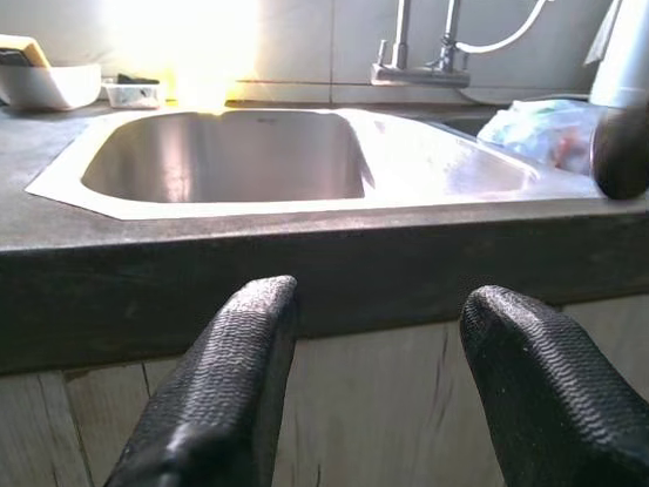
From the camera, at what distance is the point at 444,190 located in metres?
0.685

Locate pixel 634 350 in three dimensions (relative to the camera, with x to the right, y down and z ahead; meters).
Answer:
(0.309, 0.107, 0.456)

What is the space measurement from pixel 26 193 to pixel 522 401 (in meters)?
0.378

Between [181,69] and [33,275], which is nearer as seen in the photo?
[33,275]

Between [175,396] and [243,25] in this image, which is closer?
[175,396]

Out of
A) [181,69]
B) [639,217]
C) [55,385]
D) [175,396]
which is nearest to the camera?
[175,396]

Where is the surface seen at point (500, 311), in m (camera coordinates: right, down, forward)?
(0.033, 0.013, 0.086)

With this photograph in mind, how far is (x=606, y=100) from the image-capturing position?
0.841 metres

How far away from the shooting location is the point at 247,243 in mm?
291

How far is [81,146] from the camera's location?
19.40 inches

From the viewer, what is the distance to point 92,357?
1.001 ft

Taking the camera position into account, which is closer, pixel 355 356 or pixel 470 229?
pixel 470 229

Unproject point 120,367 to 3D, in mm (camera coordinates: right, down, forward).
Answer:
(-136, 83, 324)

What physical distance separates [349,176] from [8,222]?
586 millimetres

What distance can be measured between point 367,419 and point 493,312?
0.354 meters

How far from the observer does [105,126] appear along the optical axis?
59.4cm

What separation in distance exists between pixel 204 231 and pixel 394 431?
0.262 meters

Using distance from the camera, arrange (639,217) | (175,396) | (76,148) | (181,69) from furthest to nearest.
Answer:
(181,69) > (76,148) > (639,217) > (175,396)

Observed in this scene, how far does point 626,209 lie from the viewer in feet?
1.195

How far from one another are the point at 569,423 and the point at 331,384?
33.6 cm

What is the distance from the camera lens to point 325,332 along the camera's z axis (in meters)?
0.337

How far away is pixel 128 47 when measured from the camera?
751mm

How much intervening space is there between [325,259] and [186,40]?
1.980 ft
